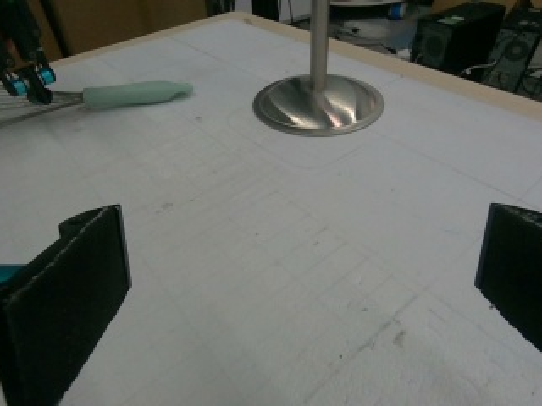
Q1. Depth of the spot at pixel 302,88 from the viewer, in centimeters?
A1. ~42.4 centimeters

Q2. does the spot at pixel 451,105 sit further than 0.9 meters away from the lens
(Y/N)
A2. N

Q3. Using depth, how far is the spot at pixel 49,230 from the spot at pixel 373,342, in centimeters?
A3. ~25.1 centimeters

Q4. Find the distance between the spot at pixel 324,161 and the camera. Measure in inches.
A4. ~13.3 inches

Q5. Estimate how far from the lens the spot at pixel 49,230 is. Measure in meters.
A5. ~0.285 meters

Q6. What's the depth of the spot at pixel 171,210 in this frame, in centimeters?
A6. ~29.7 centimeters

